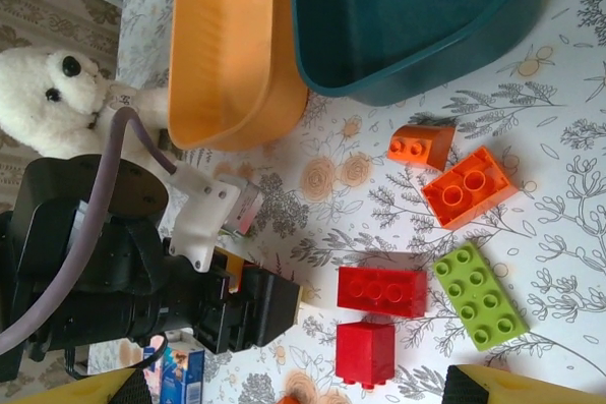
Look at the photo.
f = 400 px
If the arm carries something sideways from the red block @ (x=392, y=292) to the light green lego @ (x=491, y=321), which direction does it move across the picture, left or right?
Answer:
Right.
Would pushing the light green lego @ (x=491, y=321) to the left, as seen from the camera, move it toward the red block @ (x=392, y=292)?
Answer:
Yes.
